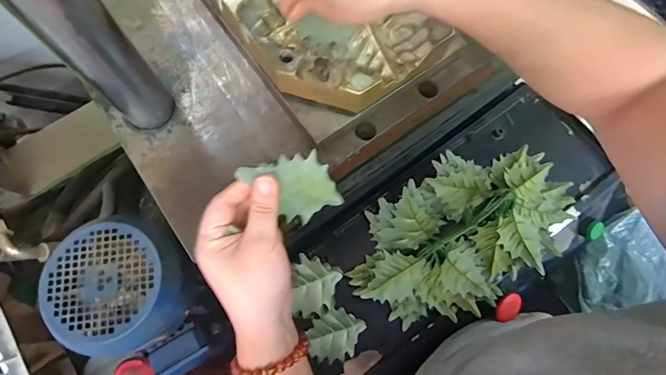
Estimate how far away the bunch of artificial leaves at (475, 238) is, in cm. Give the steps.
Edges: (353, 294), (544, 154)
Real size ≈ 29.1 cm
Size in pixels = √((544 - 353)² + (294 - 154)²) = 237 px
Focal length ≈ 390 px
Depth = focal length × real size / size in pixels = 390 × 29.1 / 237 = 47.9 cm
